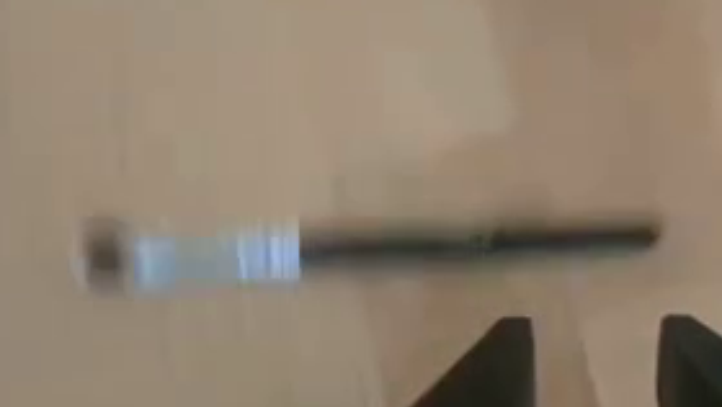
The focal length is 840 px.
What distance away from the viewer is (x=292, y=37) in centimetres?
19.9

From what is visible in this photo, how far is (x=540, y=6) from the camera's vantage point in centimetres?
19.5

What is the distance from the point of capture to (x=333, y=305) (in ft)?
0.63

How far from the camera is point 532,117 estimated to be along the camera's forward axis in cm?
19.3

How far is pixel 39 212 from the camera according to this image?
19.9 cm

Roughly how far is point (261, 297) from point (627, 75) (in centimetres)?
9.9

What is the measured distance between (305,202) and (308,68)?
0.101 feet

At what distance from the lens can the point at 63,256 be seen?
19.8 cm

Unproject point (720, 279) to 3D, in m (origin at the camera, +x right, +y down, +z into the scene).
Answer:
(0.084, 0.018, 0.185)

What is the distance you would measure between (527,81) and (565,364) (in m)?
0.07

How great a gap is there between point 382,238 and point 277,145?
32 millimetres

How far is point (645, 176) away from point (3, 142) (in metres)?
0.14

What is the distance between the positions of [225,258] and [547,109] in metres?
0.08

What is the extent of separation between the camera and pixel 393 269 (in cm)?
19.1

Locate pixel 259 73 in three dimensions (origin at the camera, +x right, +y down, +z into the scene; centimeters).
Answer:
(-2.2, -3.0, 19.9)

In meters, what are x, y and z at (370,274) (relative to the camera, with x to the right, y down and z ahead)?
(0.003, 0.016, 0.192)

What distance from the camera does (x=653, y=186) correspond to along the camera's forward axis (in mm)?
188

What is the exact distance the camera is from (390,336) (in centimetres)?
19.0
